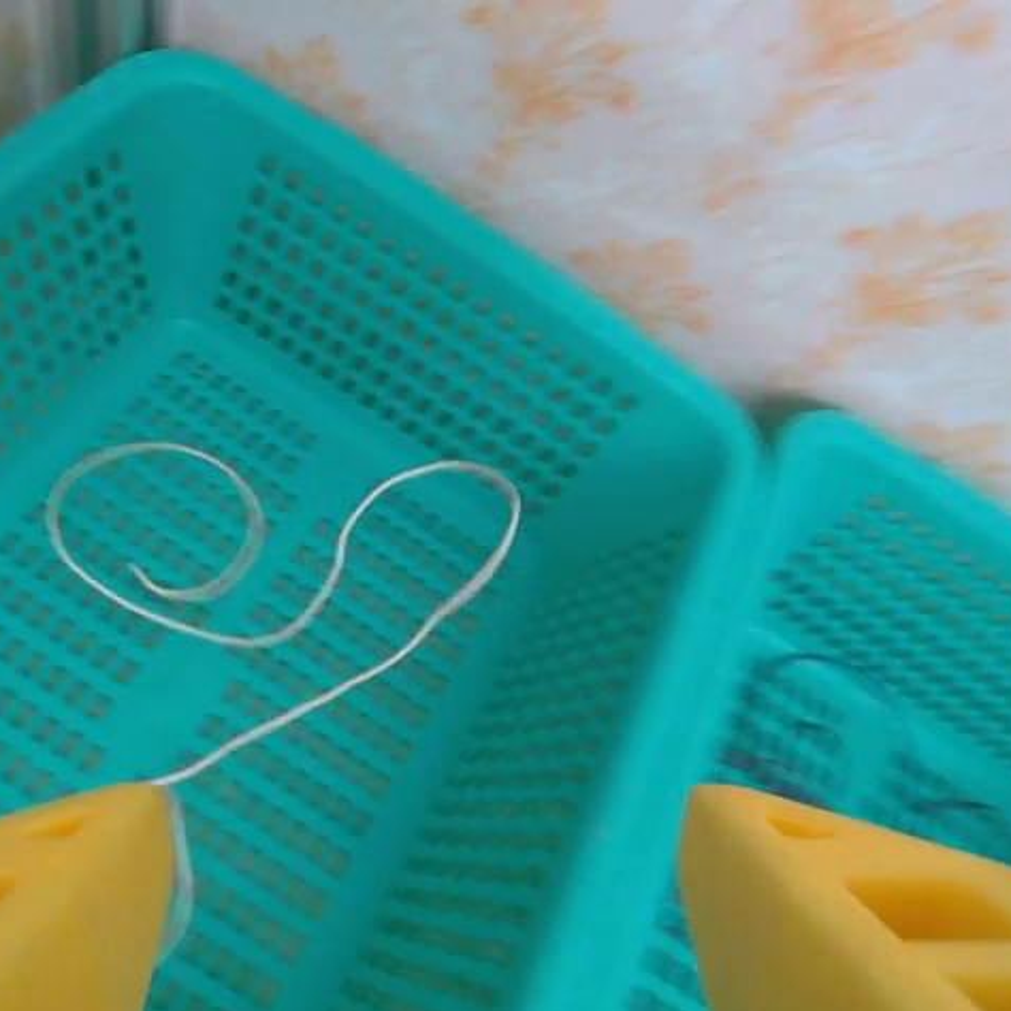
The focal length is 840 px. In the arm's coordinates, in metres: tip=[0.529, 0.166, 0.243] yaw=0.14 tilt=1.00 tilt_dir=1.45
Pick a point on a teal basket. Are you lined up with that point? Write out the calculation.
Teal basket: at (916, 687)
Where the gripper would land if lowered straight down: (191, 920)
Offset right in the picture ≈ 0.306 m
Offset up in the picture ≈ 0.096 m
Picture right, in the arm's axes = (cos(yaw), sin(yaw)) = (cos(0.14), sin(0.14)) = (0.990, 0.140)
Picture up, in the arm's axes = (-sin(yaw), cos(yaw)) = (-0.140, 0.990)
Move = offset right · picture right + offset up · picture up = 0.306 · (0.990, 0.140) + 0.096 · (-0.140, 0.990) = (0.289, 0.138) m
New position = tip + move = (0.529, 0.166) + (0.289, 0.138) = (0.818, 0.304) m
Length of the move = √(0.289² + 0.138²) = 0.320 m
Lined up (within 0.02 m)? 0.320 ≥ 0.02, so no
